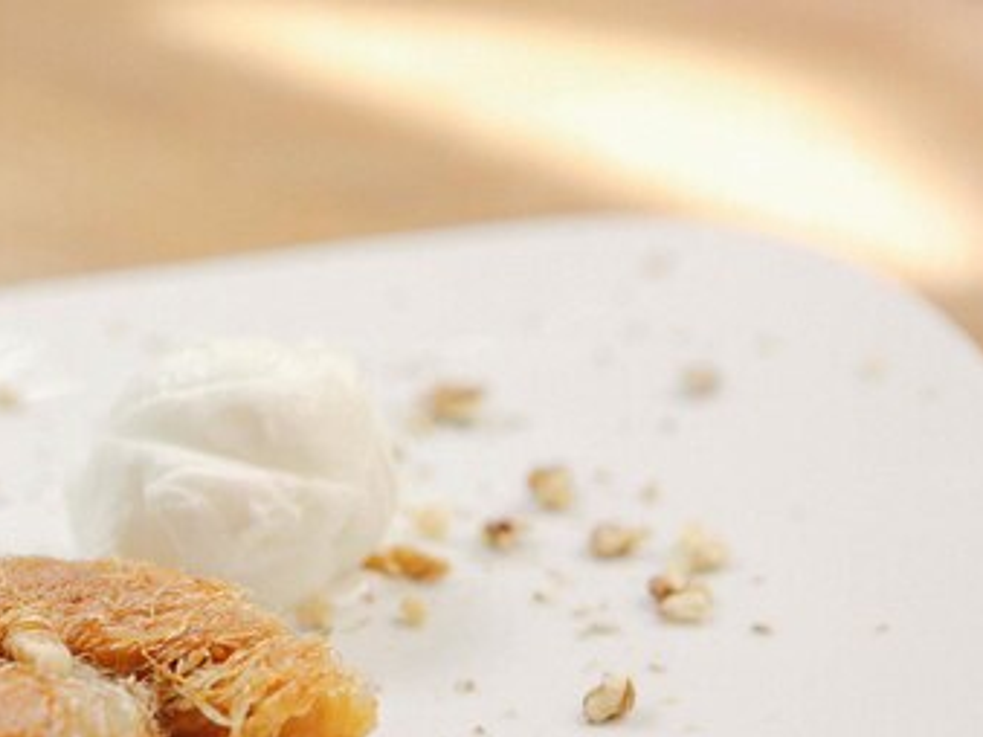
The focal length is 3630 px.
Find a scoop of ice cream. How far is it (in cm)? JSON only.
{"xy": [242, 468], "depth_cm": 54.3}
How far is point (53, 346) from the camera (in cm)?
62.6
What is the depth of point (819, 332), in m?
0.632
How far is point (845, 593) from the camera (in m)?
0.540
